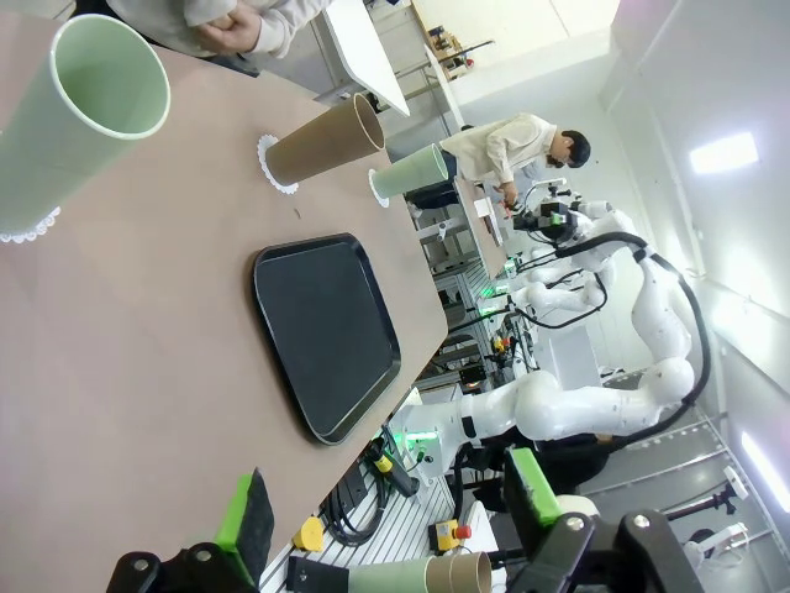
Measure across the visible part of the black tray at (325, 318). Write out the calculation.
Actual span ≈ 26.2 cm
Edges: (297, 243), (361, 416)
Span in the image = √((361 - 297)² + (416 - 243)²) = 184 px
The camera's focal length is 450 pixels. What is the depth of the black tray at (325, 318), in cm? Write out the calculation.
Distance from the camera = focal length · actual span / span in the image = 450 · 26.2 / 184 = 64.1 cm
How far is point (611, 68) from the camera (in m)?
3.71
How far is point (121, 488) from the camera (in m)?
0.28
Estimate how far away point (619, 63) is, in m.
3.64
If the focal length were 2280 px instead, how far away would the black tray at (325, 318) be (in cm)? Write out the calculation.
Distance from the camera = focal length · actual span / span in the image = 2280 · 26.2 / 184 = 324.7 cm
